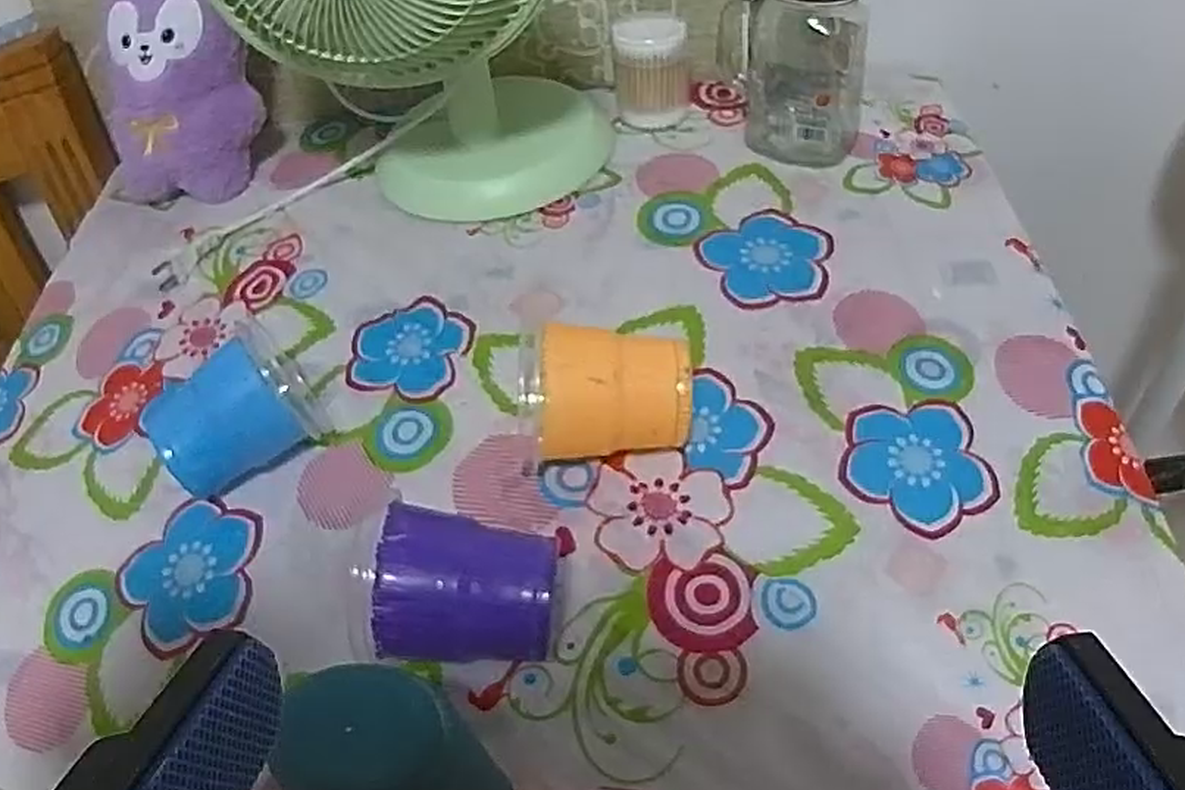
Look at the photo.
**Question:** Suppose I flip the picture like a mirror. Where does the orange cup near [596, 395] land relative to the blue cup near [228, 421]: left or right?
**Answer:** left

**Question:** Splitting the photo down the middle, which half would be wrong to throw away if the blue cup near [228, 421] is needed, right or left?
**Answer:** left

